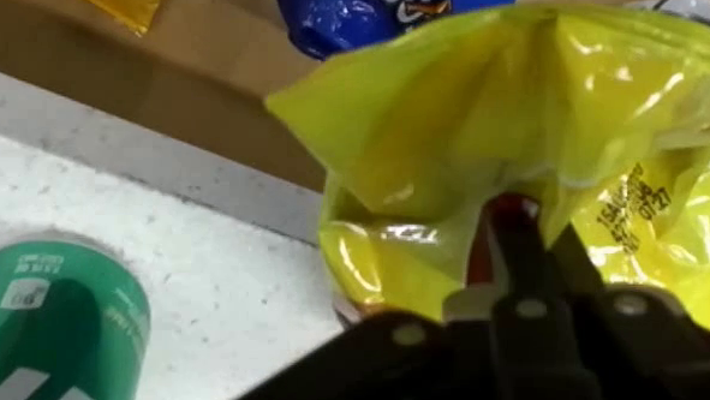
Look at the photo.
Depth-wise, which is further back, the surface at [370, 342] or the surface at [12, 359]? That would be the surface at [12, 359].
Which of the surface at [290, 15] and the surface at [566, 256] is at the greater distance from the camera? The more distant is the surface at [290, 15].
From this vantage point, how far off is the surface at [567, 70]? Roughly 14.8 centimetres.
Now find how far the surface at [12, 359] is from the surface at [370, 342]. Looks like 13.9 centimetres.
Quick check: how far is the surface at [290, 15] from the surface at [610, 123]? Best guess: 21.9 centimetres.
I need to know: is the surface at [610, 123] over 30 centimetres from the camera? No.
